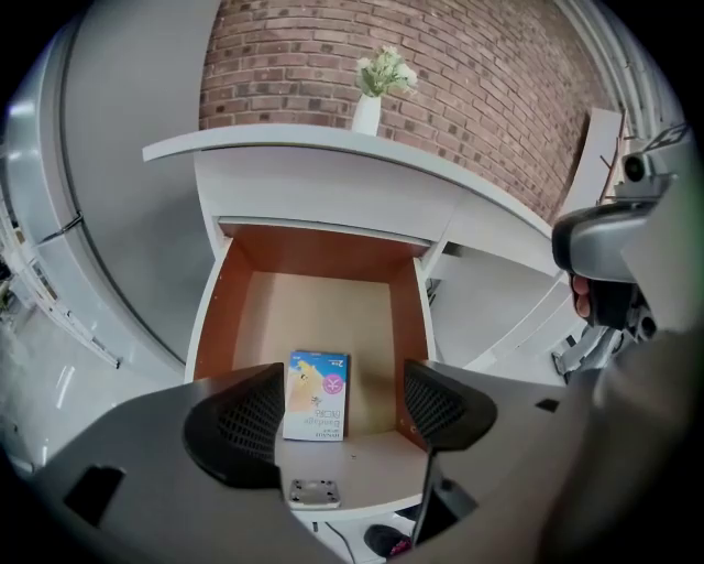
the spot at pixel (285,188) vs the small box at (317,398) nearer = spot at pixel (285,188)
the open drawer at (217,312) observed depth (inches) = 7.7
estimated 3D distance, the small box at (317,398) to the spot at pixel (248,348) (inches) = 5.6
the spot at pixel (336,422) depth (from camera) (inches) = 8.2
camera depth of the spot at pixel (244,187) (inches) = 5.8
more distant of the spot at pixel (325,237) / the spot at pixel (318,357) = spot at pixel (318,357)
